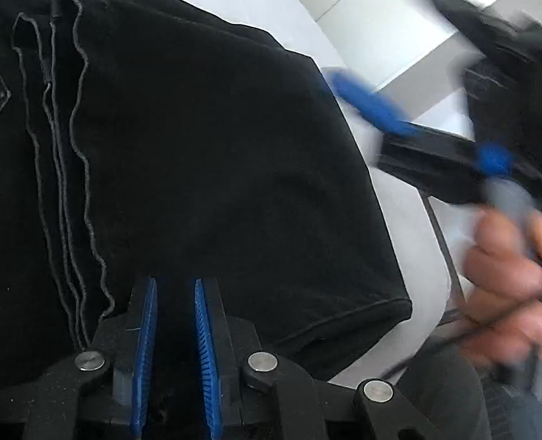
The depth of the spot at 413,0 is 134.6 centimeters.
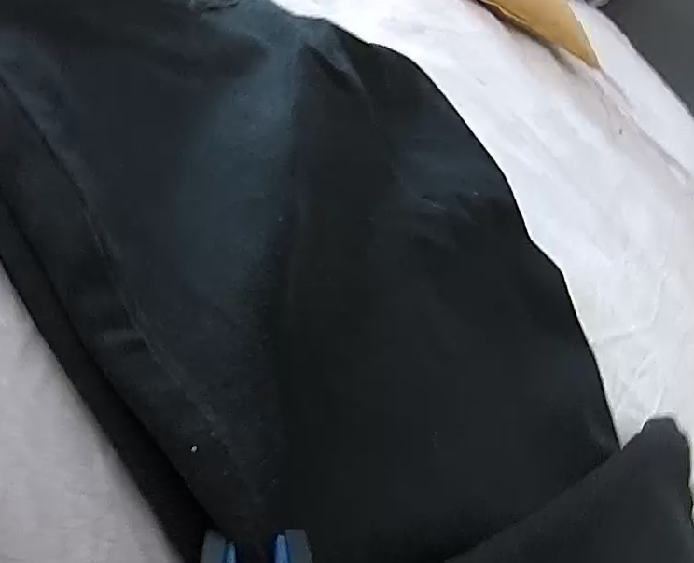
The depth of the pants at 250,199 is 17.5 centimeters.
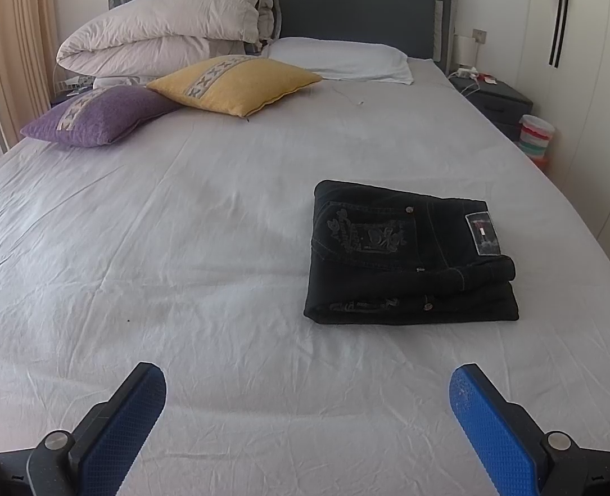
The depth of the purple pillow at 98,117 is 76.1 centimeters.
